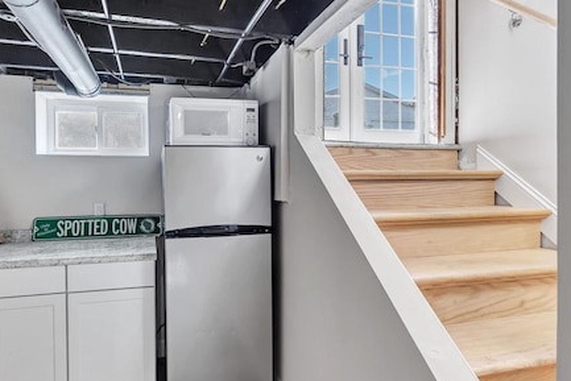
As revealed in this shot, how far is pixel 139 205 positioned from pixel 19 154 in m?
0.91

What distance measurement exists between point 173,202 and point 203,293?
1.75 feet

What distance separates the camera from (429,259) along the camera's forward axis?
5.57ft

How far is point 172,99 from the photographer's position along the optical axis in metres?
2.18

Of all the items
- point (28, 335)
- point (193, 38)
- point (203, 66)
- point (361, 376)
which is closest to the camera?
point (361, 376)

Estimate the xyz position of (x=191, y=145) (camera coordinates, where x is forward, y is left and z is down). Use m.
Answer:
(2.06, 0.55, -0.26)

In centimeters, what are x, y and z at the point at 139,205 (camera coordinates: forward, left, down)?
(270, 113, 11)

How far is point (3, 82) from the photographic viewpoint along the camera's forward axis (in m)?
2.36

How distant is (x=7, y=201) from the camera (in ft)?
7.80

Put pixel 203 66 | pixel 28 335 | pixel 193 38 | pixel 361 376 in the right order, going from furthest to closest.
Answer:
pixel 203 66 > pixel 193 38 > pixel 28 335 > pixel 361 376

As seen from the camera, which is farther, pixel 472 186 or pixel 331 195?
pixel 472 186

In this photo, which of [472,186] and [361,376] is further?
[472,186]

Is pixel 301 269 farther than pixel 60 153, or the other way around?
pixel 60 153

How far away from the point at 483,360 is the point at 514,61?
1744 mm

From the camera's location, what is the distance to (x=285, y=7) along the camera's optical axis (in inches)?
77.7

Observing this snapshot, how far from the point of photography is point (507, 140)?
7.34 feet

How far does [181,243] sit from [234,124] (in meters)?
0.77

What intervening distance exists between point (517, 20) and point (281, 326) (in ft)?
7.08

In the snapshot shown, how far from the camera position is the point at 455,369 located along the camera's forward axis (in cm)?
101

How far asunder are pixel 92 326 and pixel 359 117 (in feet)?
8.31

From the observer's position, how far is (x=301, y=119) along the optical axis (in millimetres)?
1933

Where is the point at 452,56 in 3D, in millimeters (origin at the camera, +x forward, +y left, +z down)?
(2628, -1102, -905)

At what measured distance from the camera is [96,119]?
8.60ft
